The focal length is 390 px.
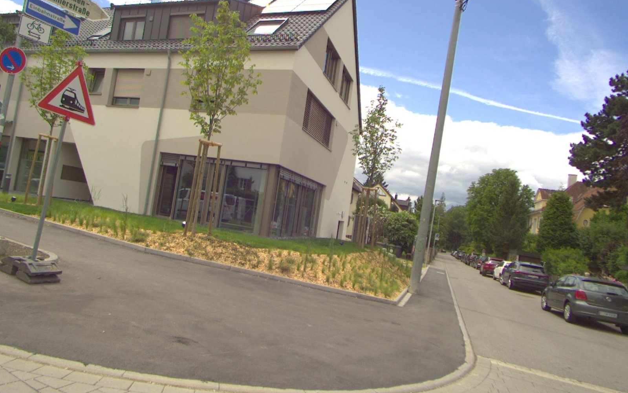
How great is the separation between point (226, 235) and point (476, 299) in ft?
31.3

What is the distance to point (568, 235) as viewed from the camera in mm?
46440

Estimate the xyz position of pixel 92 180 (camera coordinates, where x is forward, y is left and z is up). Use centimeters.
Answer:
(1710, 1009, 72)

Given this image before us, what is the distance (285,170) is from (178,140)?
4.72 metres

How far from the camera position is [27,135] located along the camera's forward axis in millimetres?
18662

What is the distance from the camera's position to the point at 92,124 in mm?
5470

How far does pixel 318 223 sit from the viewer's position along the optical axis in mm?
20435

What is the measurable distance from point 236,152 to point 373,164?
5308mm

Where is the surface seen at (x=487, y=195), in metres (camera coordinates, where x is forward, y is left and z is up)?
(68.25, -29.62, 0.15)

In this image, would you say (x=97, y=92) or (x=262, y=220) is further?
(x=97, y=92)

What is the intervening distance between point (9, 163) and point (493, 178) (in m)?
69.2

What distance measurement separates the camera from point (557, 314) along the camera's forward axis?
14257 millimetres

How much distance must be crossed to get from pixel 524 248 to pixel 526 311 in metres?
39.3

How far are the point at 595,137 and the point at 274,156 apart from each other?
105 ft

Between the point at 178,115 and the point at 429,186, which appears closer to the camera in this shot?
the point at 429,186

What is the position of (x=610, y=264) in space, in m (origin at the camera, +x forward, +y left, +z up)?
(37.56, -27.29, -6.02)

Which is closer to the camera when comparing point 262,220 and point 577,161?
point 262,220

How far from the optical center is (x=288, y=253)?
1003cm

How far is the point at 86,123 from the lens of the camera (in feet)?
17.7

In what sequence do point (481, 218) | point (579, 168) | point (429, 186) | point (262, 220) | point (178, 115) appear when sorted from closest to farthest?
1. point (429, 186)
2. point (262, 220)
3. point (178, 115)
4. point (579, 168)
5. point (481, 218)

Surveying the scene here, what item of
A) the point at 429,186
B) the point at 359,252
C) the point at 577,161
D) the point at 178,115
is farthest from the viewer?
the point at 577,161

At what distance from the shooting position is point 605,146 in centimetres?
3245

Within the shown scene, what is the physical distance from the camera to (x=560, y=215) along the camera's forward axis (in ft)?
155
